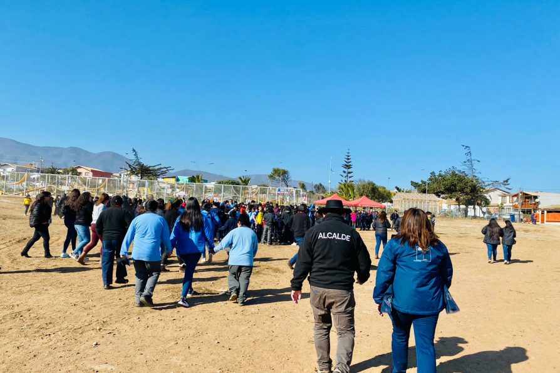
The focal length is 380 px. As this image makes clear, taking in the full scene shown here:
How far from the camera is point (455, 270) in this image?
11781 millimetres

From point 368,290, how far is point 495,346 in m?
3.53

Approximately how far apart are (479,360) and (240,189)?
29.8 m

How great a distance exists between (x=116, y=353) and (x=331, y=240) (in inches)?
114

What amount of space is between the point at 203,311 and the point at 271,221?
10407 mm

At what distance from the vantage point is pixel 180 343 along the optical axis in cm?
494

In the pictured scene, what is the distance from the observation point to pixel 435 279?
3623 mm

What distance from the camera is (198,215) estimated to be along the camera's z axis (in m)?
7.57

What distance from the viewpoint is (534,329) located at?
6125 millimetres

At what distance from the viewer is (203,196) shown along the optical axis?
33.5 meters

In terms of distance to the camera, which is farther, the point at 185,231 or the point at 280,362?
the point at 185,231

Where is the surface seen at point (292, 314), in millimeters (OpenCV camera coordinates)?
(207, 2168, 6492)

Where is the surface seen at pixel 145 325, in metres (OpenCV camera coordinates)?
(-1.96, 2.02, 5.57)

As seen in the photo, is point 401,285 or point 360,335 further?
point 360,335

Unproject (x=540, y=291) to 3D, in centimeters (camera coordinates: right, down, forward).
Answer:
(619, 249, 912)

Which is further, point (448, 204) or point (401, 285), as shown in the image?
point (448, 204)

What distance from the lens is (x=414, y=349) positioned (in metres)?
5.07

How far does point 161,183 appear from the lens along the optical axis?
110 feet

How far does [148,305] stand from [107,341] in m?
1.45

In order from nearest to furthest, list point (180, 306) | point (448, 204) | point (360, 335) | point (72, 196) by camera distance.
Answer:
point (360, 335) < point (180, 306) < point (72, 196) < point (448, 204)

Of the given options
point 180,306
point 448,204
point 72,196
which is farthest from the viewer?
point 448,204

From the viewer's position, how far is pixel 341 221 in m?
4.20

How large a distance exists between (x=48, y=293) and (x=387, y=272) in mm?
6292
